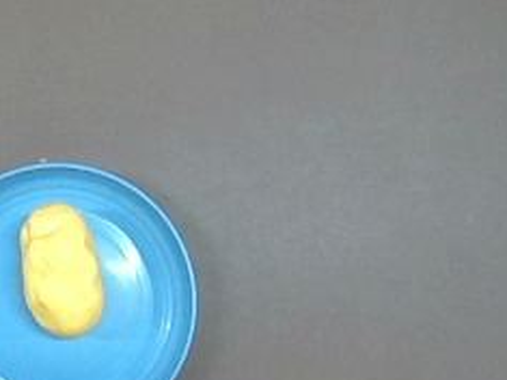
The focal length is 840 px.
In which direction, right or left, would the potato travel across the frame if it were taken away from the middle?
left
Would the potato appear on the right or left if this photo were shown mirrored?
right
